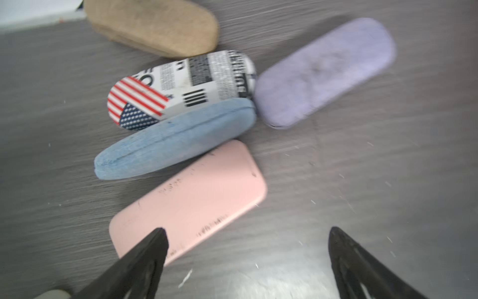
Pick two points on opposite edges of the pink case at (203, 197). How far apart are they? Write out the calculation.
True size: about 15.7 cm
Edge pixels: (118, 255), (255, 163)
Size in pixels = sqrt((255 - 118)^2 + (255 - 163)^2) = 165 px
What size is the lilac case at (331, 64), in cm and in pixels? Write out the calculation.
True size: about 15.6 cm
Edge pixels: (258, 110), (387, 31)
Size in pixels = sqrt((387 - 258)^2 + (110 - 31)^2) = 151 px
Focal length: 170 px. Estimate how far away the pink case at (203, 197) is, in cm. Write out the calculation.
Depth = focal length * true size / size in pixels = 170 * 15.7 / 165 = 16.2 cm
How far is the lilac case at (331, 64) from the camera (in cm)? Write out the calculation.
Depth = focal length * true size / size in pixels = 170 * 15.6 / 151 = 17.6 cm
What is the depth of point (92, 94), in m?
0.211
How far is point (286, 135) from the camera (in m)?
0.200
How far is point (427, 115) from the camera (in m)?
0.199
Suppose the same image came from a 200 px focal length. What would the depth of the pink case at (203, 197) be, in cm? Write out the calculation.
Depth = focal length * true size / size in pixels = 200 * 15.7 / 165 = 19.0 cm
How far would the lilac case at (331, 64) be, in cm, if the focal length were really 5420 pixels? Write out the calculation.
Depth = focal length * true size / size in pixels = 5420 * 15.6 / 151 = 559.9 cm
